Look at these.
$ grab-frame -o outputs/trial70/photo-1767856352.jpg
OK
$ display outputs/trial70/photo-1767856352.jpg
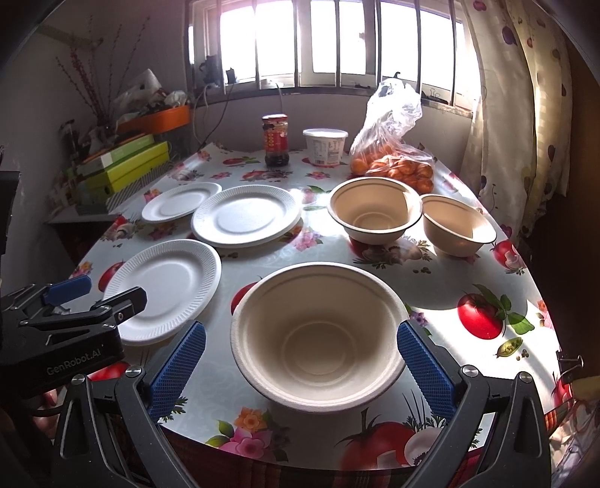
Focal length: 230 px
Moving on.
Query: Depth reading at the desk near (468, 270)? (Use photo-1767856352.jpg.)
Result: about 25.3 centimetres
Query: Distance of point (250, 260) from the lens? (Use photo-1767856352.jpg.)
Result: about 28.6 centimetres
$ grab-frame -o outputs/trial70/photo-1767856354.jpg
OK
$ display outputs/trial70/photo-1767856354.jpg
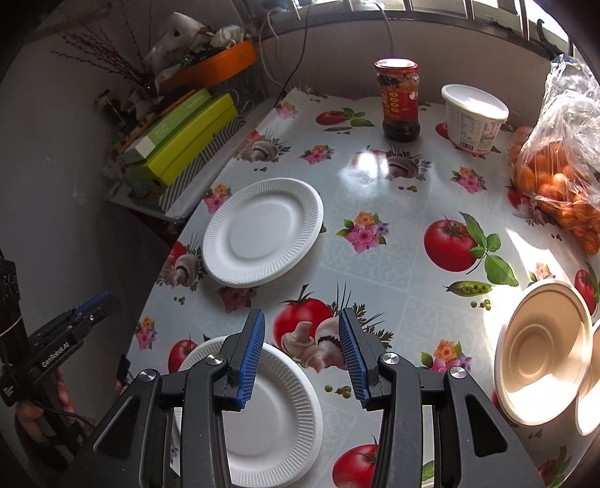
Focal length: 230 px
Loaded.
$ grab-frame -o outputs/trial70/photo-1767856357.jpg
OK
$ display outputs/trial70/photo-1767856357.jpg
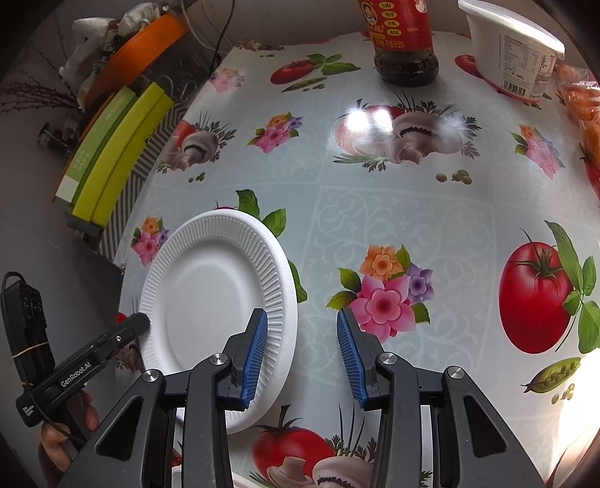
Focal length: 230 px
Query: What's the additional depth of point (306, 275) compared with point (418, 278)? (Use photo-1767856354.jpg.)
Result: about 4.2 centimetres
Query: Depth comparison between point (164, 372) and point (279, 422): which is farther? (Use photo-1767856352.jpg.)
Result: point (279, 422)
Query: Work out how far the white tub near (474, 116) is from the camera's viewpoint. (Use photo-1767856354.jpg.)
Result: about 21.2 centimetres
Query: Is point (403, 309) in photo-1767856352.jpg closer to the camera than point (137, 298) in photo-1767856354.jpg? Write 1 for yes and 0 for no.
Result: 1
